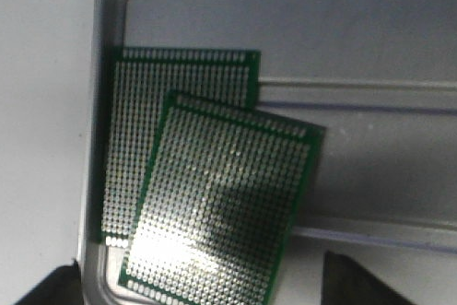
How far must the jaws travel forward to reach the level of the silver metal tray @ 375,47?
2.6 in
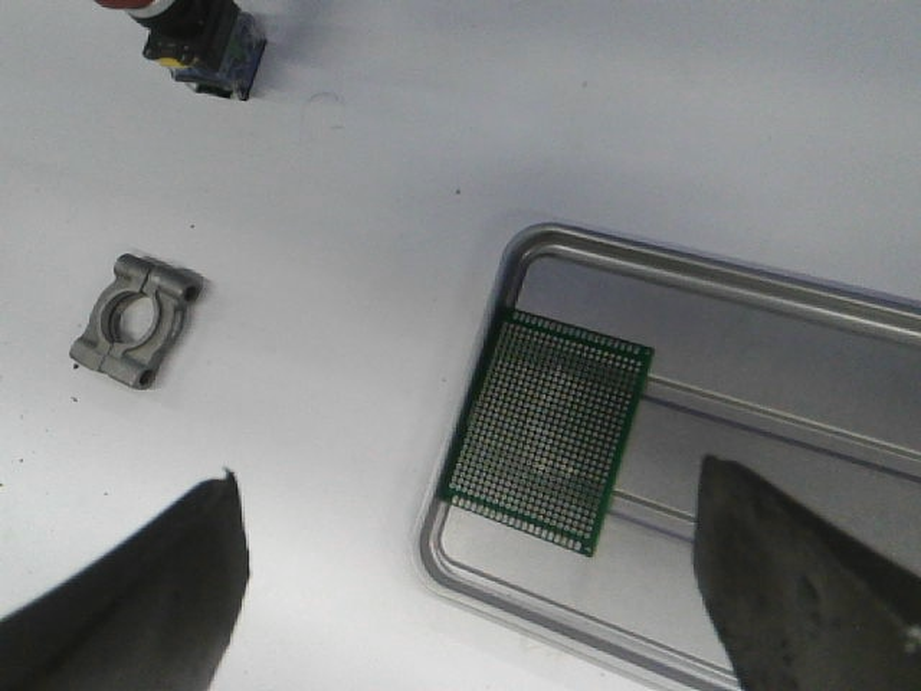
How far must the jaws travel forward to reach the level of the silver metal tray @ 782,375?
5.5 in
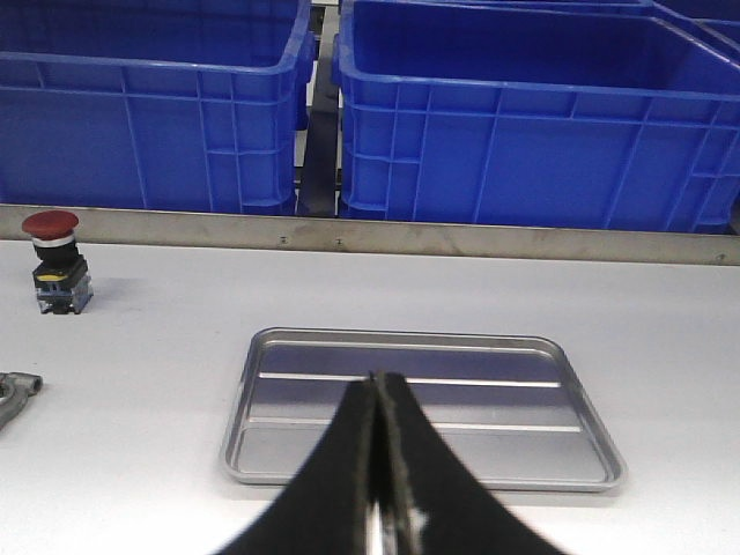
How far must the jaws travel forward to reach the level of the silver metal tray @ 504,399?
9.5 in
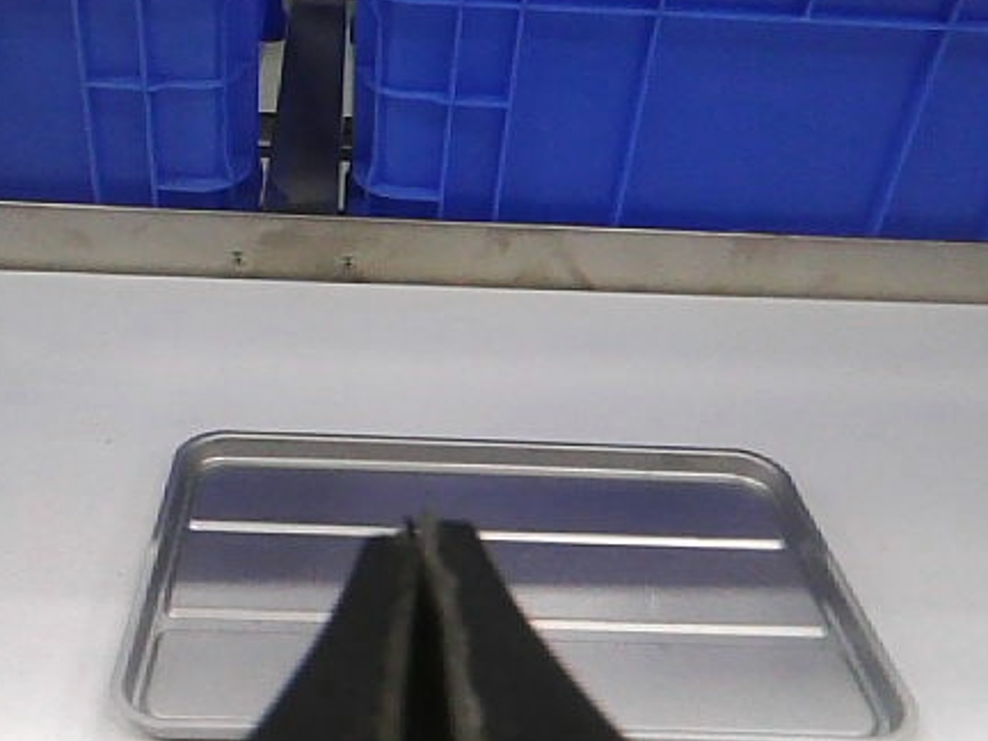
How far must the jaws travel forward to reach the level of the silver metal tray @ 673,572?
9.5 in
